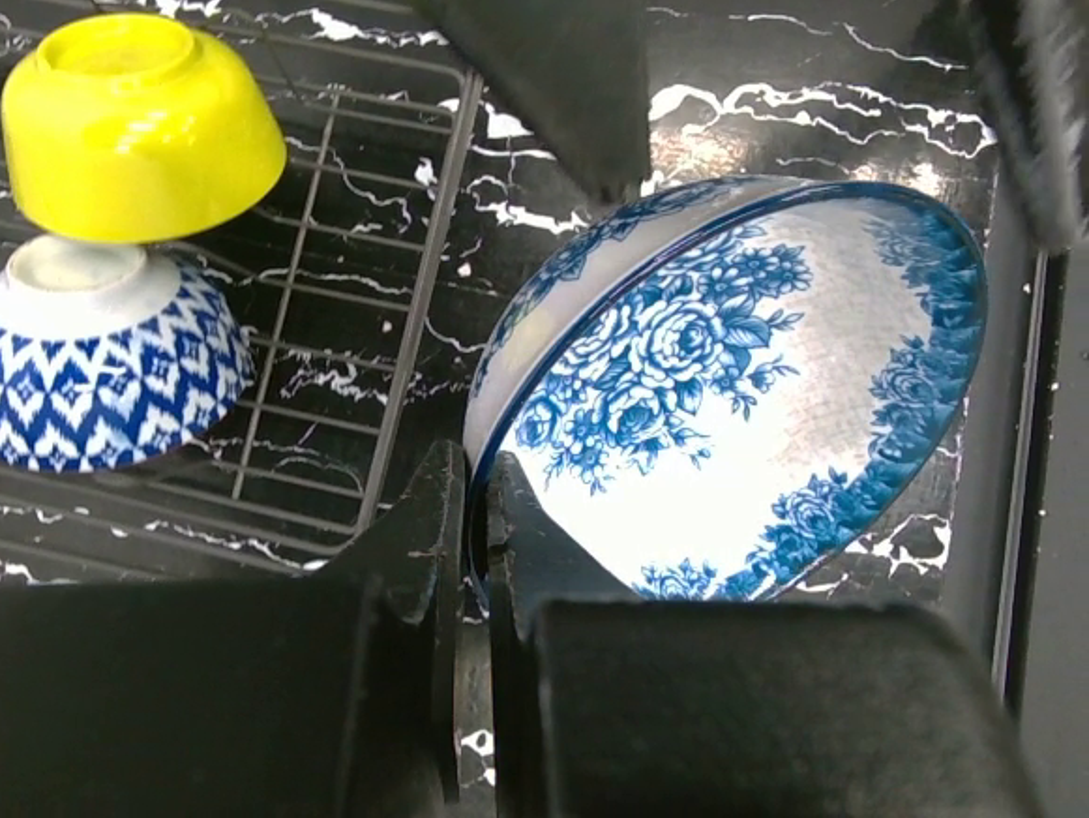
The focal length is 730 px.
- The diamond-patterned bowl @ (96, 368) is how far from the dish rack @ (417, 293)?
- 5.5 in.
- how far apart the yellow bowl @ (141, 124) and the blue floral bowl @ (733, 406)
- 9.2 in.
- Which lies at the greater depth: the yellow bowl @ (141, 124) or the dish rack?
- The dish rack.
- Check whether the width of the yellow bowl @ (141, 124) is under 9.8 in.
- Yes.
